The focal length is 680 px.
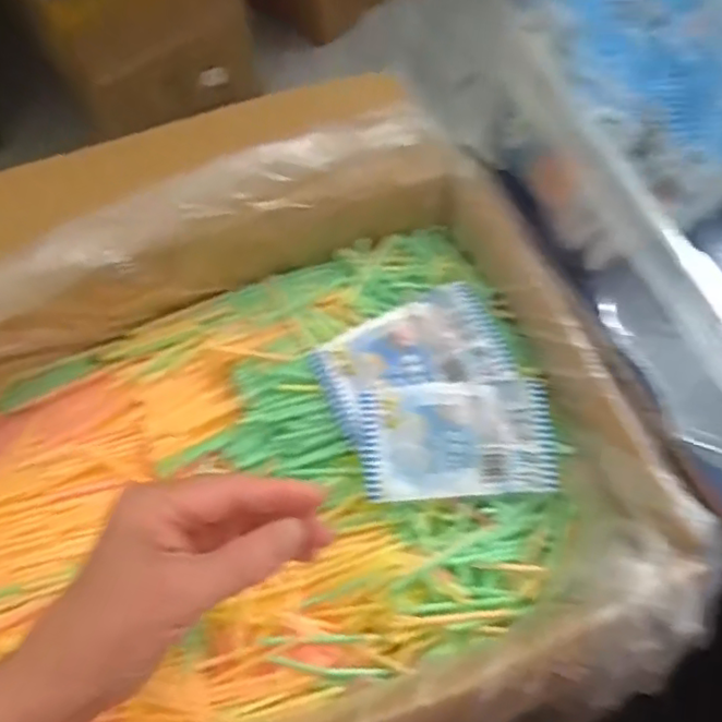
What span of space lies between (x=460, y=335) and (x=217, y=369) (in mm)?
159

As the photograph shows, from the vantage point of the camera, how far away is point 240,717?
350 millimetres

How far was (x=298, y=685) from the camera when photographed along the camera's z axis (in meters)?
0.354

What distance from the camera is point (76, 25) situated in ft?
3.276

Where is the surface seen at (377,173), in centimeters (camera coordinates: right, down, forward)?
(1.0, -11.4, 41.5)

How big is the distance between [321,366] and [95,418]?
5.91 inches

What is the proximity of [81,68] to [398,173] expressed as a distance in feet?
2.775

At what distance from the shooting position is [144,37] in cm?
107.9

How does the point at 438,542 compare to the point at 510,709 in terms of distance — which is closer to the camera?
the point at 510,709

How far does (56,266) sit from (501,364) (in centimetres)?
25.4

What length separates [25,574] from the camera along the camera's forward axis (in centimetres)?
41.2

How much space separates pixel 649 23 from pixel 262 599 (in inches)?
15.15

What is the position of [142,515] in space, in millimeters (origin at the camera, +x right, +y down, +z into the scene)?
(-95, 67, 295)

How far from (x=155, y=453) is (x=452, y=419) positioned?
186 mm

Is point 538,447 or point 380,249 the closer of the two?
point 538,447

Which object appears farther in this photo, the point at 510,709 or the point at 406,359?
the point at 406,359

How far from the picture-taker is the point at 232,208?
0.395m

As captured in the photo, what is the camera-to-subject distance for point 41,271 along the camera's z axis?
35.7 cm

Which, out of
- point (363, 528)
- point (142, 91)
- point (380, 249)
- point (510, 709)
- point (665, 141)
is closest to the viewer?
point (510, 709)

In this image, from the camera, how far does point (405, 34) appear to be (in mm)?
1405

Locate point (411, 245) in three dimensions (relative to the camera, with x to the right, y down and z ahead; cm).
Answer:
(3.4, -7.7, 45.3)

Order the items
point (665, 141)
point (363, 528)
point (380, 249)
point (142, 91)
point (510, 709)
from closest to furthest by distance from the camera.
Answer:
1. point (510, 709)
2. point (665, 141)
3. point (363, 528)
4. point (380, 249)
5. point (142, 91)

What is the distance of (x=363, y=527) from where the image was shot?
393mm
